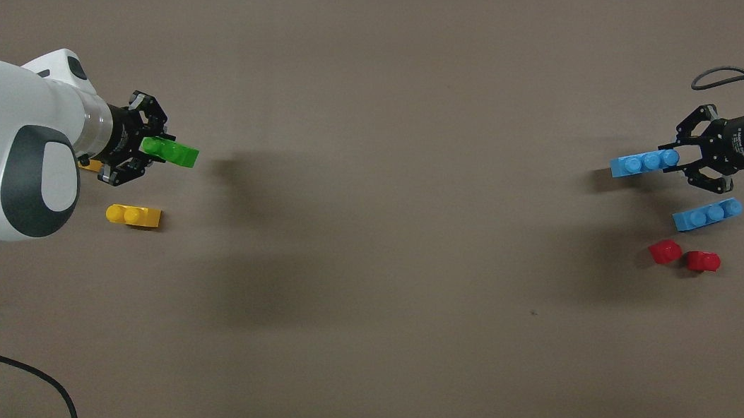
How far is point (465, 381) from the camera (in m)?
0.82
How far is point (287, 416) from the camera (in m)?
0.81
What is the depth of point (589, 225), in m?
0.85
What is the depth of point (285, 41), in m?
0.89
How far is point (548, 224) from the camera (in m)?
0.85
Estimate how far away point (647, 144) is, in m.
0.87
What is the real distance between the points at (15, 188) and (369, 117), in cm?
51.7
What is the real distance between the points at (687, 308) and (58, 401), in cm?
107.8
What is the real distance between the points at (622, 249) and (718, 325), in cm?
20.6
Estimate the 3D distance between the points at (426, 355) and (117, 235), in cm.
57.7
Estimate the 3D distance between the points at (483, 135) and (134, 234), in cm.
63.8
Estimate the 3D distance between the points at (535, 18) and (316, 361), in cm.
72.3
